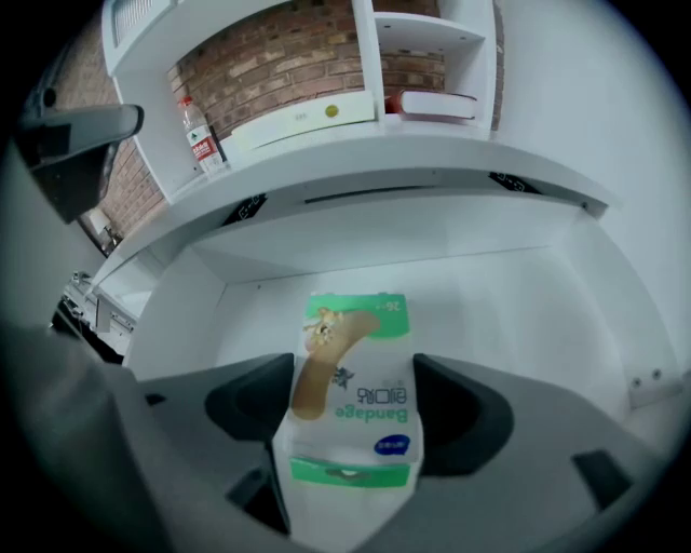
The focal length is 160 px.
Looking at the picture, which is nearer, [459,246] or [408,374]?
[408,374]

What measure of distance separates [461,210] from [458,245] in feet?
0.15

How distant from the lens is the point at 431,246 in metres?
0.16

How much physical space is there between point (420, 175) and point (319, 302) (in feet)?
2.38

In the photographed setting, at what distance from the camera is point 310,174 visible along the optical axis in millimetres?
68

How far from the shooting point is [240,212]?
0.28 metres

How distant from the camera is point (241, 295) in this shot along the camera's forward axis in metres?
0.18

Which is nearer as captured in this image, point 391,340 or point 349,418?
point 349,418

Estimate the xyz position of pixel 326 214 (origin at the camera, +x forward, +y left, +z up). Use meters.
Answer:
(0.128, 0.019, 0.050)

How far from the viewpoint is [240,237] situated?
0.14m

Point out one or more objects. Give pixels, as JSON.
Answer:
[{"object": "open drawer", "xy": [518, 307]}]

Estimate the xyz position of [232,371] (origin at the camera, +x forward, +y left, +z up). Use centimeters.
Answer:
(5.1, 4.7, -3.8)

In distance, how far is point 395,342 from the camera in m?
0.09

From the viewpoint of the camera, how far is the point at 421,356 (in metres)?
0.08

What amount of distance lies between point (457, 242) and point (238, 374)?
202 millimetres

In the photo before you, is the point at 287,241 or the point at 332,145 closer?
the point at 332,145

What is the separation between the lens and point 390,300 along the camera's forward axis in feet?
0.34

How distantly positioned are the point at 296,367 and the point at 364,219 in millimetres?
120
